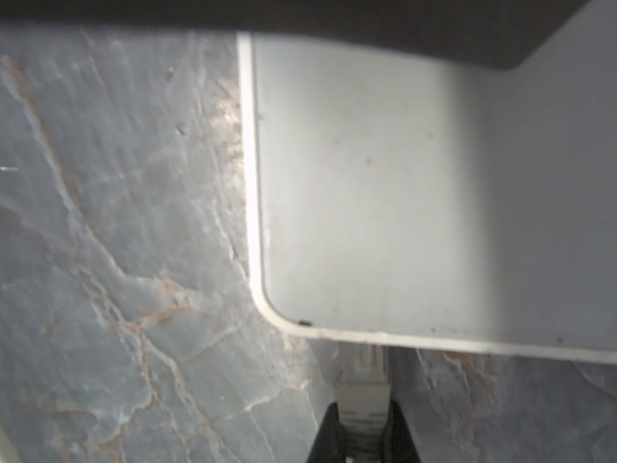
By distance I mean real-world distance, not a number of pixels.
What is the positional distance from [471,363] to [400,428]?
0.028 meters

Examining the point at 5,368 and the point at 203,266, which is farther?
the point at 5,368

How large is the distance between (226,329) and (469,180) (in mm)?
77

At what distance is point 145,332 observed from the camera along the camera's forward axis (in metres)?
0.106

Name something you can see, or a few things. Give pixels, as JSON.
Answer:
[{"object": "plug", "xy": [363, 383]}]

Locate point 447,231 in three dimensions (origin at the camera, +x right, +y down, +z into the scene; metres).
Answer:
(0.031, 0.000, 0.067)

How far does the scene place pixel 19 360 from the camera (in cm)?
12.1

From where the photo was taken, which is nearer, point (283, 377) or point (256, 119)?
point (256, 119)

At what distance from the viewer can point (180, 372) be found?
0.107m

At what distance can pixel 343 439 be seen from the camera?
3.10 inches

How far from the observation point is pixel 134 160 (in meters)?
0.093

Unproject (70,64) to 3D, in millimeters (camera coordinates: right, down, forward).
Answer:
(-57, -38, 91)

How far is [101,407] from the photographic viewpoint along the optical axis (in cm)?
11.8

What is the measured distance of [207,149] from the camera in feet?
0.286

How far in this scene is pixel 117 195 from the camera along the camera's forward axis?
0.097 meters

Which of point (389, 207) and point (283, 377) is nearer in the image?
point (389, 207)

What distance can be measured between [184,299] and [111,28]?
0.217ft

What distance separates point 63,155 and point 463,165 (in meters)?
0.103
